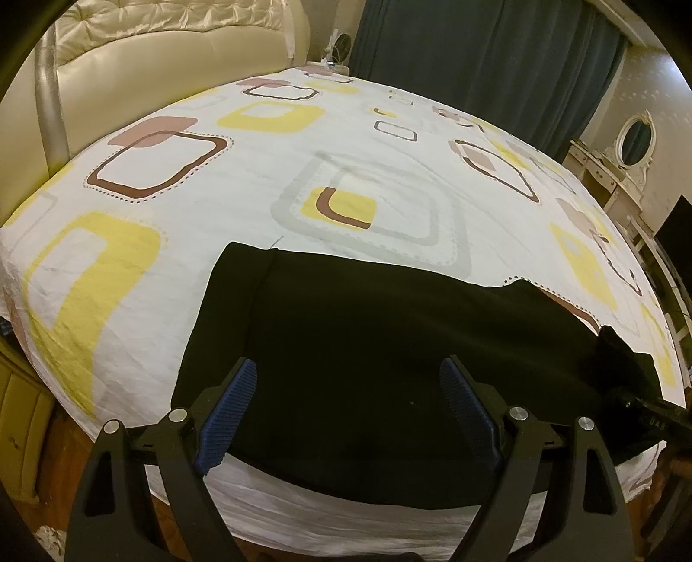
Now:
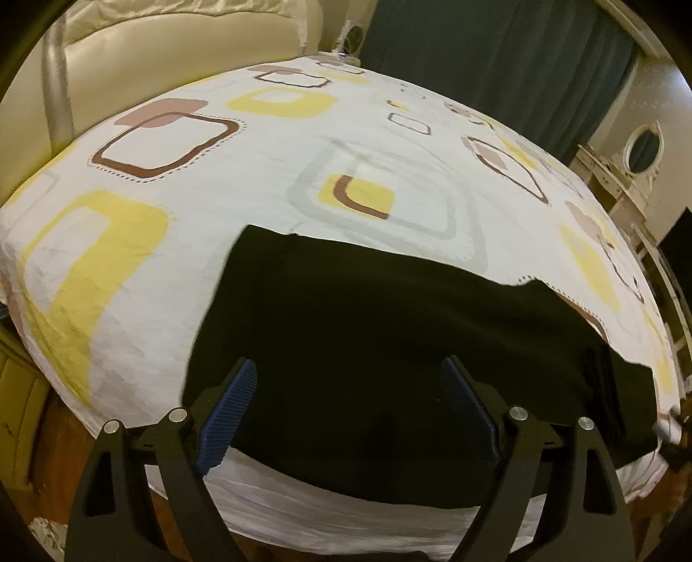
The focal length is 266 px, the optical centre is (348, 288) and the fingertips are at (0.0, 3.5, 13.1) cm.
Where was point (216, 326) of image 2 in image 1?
[204, 338]
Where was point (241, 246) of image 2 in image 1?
[223, 263]
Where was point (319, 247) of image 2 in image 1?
[300, 260]
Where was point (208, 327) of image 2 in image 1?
[197, 340]
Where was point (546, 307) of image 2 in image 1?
[531, 308]
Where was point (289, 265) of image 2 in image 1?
[272, 279]
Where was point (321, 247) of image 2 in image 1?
[302, 260]
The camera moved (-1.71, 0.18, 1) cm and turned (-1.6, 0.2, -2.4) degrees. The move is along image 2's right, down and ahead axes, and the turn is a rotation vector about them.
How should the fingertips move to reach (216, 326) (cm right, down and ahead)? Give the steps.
Match in image 1: (204, 338)
Lens distortion: too large to triangulate
Depth: about 15.5 cm
Right of the camera: about -8.6 cm
Down from the camera: about 2.4 cm
Offset = (right, down, depth) - fingertips = (-8.6, 2.4, 15.5) - (0.0, 3.5, 13.1) = (-8.6, -1.1, 2.4) cm
Between the fingers? no
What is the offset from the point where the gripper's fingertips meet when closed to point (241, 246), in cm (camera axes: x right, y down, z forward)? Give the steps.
Match in image 1: (223, 263)
Lens distortion: too large to triangulate
Depth: about 18.4 cm
Right of the camera: about -8.0 cm
Down from the camera: about -3.1 cm
Offset = (right, down, depth) - fingertips = (-8.0, -3.1, 18.4) - (0.0, 3.5, 13.1) = (-8.0, -6.6, 5.3) cm
Between the fingers? no
